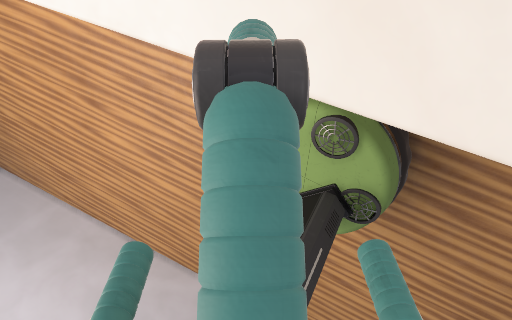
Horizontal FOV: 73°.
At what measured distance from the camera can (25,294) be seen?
2.02 m

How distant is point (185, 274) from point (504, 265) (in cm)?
172.9

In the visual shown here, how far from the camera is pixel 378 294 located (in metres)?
0.13

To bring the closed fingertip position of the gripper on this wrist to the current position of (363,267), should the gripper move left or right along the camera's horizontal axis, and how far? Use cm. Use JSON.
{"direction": "right", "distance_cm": 4.4}

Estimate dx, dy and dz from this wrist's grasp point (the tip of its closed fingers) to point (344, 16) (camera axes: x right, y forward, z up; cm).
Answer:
(7.7, 16.7, 13.8)

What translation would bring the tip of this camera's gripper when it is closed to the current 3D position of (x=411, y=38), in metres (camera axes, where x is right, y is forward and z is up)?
(0.129, 0.153, 0.114)

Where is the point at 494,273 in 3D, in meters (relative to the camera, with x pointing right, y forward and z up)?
(0.877, 1.268, -0.417)

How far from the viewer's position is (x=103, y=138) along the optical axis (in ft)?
6.29

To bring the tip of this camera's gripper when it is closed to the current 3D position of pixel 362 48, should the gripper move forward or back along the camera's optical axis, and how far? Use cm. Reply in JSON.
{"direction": "forward", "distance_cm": 17.5}

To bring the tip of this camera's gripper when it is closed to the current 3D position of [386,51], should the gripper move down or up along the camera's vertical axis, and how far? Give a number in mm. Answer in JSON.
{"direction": "up", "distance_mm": 108}

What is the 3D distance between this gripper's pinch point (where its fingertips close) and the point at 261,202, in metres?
0.09

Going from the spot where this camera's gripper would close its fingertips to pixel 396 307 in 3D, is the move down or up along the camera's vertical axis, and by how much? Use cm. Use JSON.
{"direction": "down", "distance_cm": 3.7}

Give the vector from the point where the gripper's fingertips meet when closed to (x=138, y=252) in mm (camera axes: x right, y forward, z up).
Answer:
(-47, 7, -24)

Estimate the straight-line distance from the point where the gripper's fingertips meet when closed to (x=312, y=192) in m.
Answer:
1.01

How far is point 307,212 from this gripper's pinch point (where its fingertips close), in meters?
0.92

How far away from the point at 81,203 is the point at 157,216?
74.7 cm

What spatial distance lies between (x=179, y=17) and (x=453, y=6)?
261 mm

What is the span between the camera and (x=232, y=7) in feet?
1.12

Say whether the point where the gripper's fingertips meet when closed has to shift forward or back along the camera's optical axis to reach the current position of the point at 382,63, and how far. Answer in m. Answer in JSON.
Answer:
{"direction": "forward", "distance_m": 0.174}

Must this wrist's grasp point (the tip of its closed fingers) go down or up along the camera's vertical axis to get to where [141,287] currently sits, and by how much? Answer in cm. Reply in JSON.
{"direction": "down", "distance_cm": 3.5}
